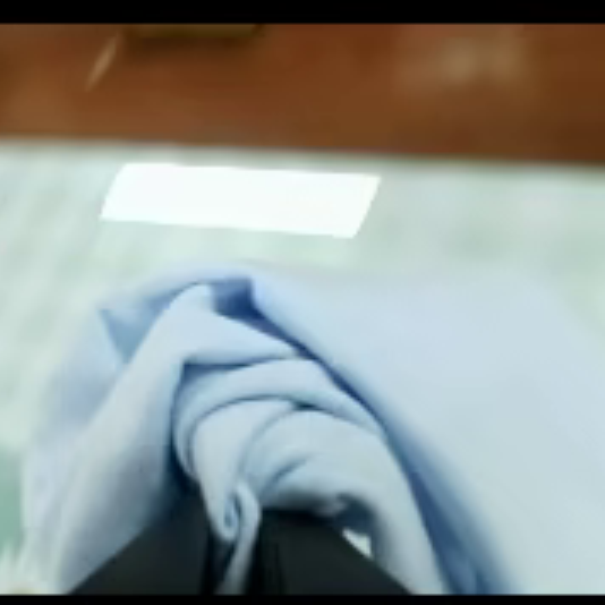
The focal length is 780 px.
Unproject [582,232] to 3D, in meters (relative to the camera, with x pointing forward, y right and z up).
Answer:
(0.600, 0.205, 0.050)

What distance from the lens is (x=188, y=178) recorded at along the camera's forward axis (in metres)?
0.782

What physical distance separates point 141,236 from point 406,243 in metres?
0.266

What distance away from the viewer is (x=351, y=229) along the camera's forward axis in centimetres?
67.9

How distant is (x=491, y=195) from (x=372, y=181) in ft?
0.347

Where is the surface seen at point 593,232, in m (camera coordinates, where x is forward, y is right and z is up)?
(0.597, 0.211, 0.050)

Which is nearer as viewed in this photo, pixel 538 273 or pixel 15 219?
pixel 538 273

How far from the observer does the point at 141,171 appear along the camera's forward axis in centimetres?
81.4

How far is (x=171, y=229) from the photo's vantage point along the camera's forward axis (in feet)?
2.460

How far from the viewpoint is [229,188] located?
2.474 feet

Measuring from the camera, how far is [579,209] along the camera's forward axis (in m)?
0.613

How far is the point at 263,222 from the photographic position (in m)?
0.716

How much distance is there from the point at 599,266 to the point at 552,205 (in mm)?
67

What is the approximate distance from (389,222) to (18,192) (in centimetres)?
44.3

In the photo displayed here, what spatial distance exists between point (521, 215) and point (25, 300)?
474 mm

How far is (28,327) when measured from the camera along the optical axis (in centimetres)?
74.6

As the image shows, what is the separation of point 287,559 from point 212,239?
0.590 m

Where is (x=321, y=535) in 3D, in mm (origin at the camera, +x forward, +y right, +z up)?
(154, 4, -46)

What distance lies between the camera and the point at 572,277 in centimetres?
58.3
